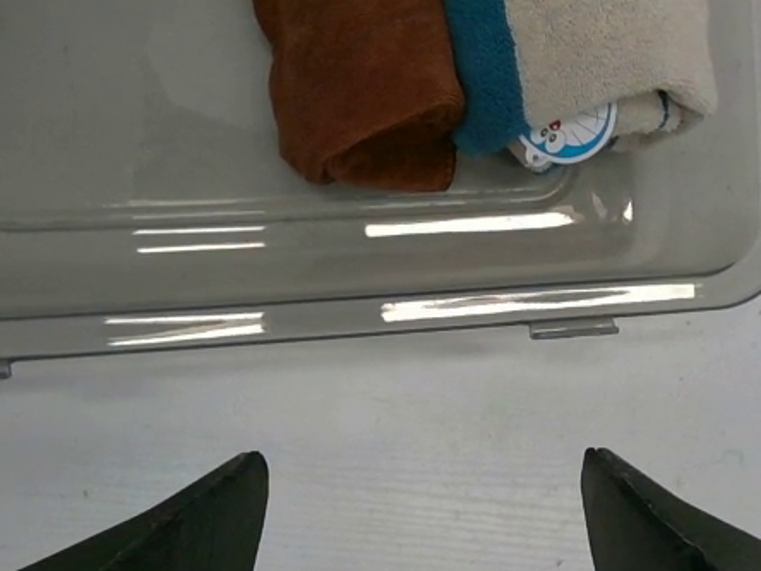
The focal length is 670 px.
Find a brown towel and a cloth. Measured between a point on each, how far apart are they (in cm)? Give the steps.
Brown towel: pixel (367, 95), depth: about 26.0 cm
Cloth: pixel (568, 23), depth: about 25.3 cm
Gap in the image plane: about 8.1 cm
Depth gap = 26.0 - 25.3 = 0.7 cm
Straight-line distance = sqrt(gap in the image plane^2 + depth gap^2) = sqrt(8.1^2 + 0.7^2) = 8.1 cm
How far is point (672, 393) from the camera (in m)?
0.362
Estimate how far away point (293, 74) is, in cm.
27.1
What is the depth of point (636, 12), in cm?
25.4
